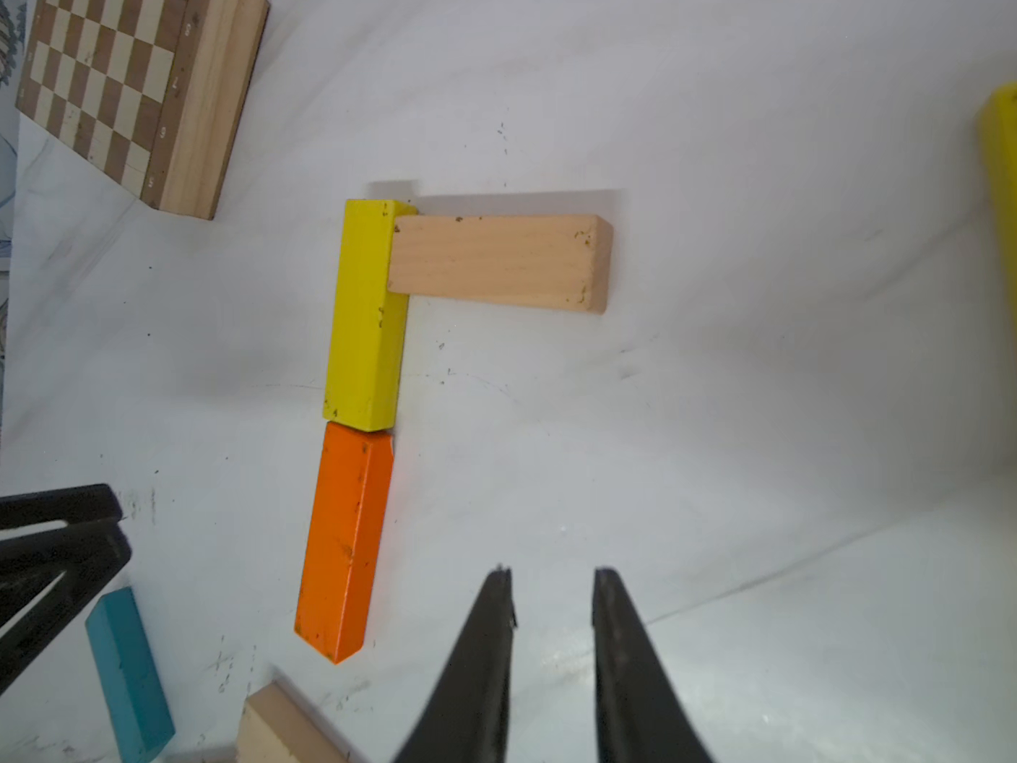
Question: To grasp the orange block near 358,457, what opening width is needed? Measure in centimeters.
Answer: 3.1cm

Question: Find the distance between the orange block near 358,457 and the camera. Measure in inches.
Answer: 7.8in

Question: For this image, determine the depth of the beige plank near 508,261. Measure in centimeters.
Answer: 16.8cm

